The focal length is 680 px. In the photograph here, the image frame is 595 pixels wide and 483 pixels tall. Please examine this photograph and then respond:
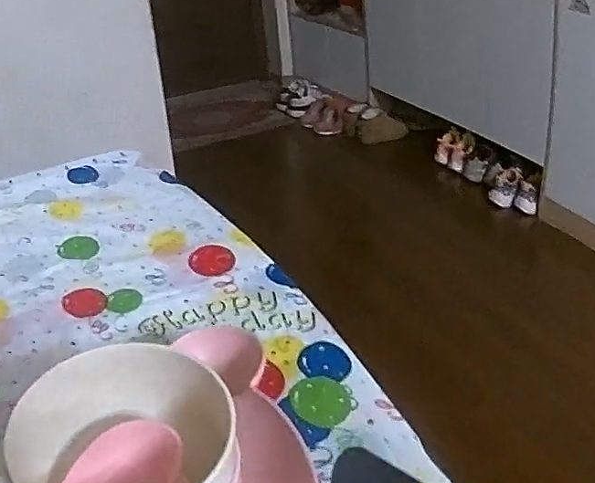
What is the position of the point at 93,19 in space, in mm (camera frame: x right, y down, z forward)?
(-445, -519, 1461)

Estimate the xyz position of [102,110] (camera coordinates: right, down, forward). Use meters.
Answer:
(-0.455, -0.318, 1.563)

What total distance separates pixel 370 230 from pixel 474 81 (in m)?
0.69

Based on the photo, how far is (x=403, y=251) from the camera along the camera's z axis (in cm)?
209.6

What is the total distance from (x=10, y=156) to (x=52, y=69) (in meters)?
0.23

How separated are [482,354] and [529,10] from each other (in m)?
1.10

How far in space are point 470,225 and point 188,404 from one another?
201.0cm

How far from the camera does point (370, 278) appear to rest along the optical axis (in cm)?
197.0

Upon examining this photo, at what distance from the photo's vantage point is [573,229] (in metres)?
2.15

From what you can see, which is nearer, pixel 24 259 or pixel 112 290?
pixel 112 290

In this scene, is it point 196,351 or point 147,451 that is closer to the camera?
point 147,451

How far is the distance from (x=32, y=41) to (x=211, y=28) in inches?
78.09

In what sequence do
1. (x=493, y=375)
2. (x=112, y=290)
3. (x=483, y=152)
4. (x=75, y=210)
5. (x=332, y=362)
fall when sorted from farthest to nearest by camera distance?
(x=483, y=152), (x=493, y=375), (x=75, y=210), (x=112, y=290), (x=332, y=362)

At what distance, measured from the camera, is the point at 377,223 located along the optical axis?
224.6 centimetres

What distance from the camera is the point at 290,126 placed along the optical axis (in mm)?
3028

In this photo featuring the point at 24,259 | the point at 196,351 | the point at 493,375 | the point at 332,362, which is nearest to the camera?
the point at 196,351

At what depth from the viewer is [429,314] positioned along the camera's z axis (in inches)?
71.65

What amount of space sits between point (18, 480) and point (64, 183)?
1.940 feet

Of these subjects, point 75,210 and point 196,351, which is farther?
point 75,210

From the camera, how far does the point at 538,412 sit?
1.50 meters

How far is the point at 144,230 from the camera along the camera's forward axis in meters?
0.71

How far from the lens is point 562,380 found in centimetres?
158.4

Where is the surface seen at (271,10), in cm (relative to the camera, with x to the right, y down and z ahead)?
(-8.6, -116.0, 330.8)
